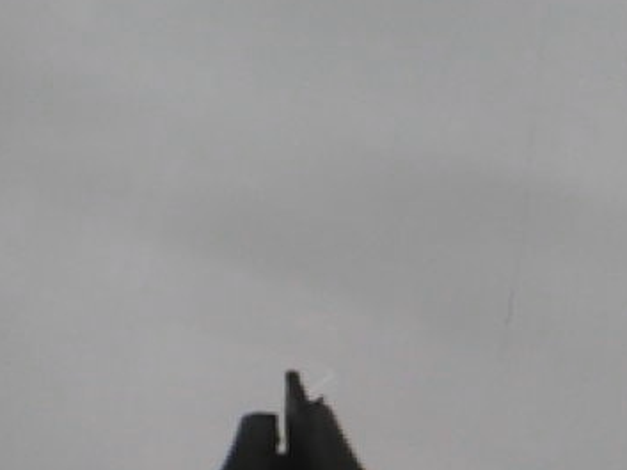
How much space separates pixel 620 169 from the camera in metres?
0.30

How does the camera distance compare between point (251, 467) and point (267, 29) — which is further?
point (267, 29)

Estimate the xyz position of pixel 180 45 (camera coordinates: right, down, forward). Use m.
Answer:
(-0.048, -0.069, 0.316)

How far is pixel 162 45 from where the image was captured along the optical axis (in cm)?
31.7

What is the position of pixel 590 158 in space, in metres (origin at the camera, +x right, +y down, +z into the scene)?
(0.092, -0.026, 0.298)

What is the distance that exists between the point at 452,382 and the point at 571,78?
0.12 metres

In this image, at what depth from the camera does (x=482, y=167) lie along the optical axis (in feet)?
1.00

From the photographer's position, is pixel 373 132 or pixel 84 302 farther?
pixel 84 302

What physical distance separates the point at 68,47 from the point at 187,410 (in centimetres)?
15.3

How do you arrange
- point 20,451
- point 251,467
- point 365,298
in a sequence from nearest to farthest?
point 251,467, point 365,298, point 20,451

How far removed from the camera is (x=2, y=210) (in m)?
0.35

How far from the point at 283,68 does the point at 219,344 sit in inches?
4.46

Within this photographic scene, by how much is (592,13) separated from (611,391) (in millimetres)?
133

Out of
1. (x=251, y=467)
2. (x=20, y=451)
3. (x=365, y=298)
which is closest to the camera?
(x=251, y=467)

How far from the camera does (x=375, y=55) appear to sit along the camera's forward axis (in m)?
0.30

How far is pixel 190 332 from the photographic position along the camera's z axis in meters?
0.35

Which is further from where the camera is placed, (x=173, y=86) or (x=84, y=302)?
(x=84, y=302)

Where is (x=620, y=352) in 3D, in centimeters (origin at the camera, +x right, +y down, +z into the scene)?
(10.9, 4.2, 31.7)

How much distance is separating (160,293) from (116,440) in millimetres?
74

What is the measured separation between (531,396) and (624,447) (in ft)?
0.12

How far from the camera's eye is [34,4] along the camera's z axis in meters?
0.32

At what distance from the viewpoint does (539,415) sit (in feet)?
1.08

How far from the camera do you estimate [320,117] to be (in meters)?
0.31
